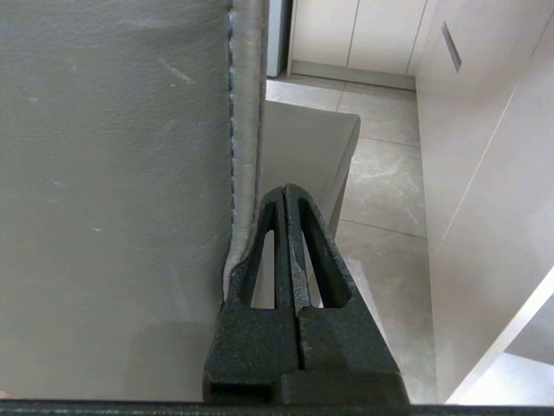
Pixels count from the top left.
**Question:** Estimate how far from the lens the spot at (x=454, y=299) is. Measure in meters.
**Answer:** 0.86

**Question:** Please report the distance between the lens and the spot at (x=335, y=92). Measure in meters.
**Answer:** 2.06

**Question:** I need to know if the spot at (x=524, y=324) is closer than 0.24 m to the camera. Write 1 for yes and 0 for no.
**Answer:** 0

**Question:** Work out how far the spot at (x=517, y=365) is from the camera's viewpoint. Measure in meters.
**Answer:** 0.55

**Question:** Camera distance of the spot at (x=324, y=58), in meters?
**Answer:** 2.13

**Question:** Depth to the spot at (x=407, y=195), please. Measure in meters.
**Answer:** 1.37

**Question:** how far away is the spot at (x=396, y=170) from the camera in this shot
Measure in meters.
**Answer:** 1.49

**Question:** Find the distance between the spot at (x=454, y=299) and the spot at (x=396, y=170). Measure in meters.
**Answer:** 0.73

